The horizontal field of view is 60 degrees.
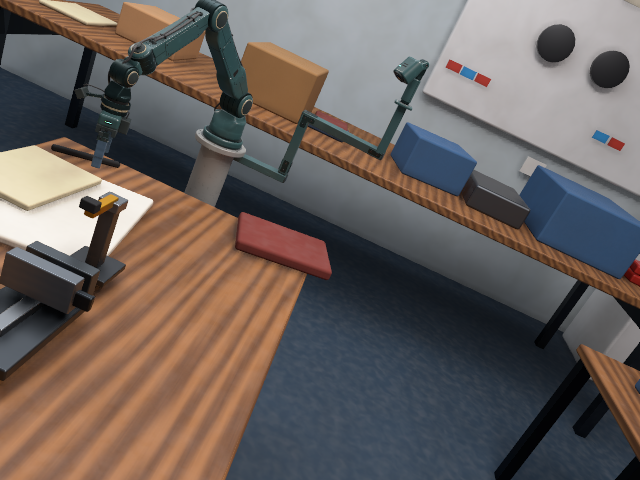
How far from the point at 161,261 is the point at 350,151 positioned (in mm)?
1723

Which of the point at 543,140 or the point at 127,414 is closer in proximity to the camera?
the point at 127,414

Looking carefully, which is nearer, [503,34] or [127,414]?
[127,414]

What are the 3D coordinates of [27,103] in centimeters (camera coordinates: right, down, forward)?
(-208.9, -97.5, 392.0)

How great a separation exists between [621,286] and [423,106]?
1877 mm

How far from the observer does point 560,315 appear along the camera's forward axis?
12.601ft

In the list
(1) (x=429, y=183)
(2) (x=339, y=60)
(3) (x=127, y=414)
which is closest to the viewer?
(3) (x=127, y=414)

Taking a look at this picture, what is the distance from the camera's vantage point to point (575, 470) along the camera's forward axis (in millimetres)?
2737

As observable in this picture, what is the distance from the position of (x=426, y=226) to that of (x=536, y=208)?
1277 mm

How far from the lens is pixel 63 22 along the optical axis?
8.944 feet

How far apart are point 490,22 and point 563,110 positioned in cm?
79.4

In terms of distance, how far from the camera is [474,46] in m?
3.75

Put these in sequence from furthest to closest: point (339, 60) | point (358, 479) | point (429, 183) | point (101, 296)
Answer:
point (339, 60)
point (429, 183)
point (358, 479)
point (101, 296)

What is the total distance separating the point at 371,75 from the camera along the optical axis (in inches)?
156.59

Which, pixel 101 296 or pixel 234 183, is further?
pixel 234 183

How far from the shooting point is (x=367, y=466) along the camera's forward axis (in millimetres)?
2142

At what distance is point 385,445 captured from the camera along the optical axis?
229.6cm

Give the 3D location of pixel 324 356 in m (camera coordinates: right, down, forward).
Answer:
(0.022, 0.570, 2.687)

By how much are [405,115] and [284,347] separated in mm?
2172

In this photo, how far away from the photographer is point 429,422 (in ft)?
8.44

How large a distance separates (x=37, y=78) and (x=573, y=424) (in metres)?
4.51

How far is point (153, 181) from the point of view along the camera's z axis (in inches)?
69.17

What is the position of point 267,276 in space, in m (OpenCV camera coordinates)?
(-0.145, 0.101, 1.520)
